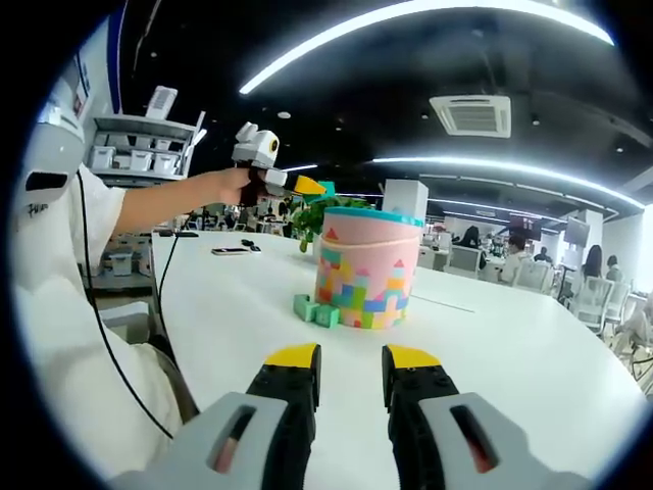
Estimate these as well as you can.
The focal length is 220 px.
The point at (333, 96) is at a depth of 8.0 feet.
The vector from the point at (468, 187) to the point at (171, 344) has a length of 20.3 feet.
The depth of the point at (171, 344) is 0.6 feet.
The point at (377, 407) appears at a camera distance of 0.6 feet.
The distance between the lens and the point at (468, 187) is 16.0 feet.
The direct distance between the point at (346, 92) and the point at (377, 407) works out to 10.2 feet.
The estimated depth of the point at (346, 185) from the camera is 18.2 feet.
